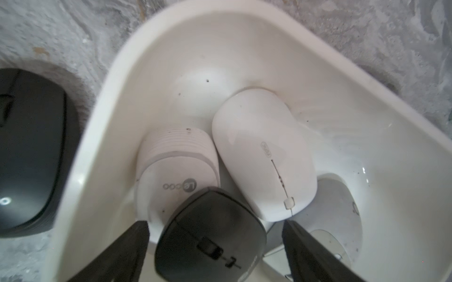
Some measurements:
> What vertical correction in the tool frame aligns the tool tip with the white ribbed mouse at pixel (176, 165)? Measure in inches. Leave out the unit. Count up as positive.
1.2
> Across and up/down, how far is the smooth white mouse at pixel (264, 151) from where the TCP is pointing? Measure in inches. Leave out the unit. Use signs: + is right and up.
1.3, 1.2
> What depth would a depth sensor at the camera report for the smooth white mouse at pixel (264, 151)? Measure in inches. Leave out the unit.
4.5
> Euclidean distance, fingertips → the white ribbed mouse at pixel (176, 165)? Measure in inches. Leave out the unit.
1.7
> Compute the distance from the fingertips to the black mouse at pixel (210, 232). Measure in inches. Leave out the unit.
0.3
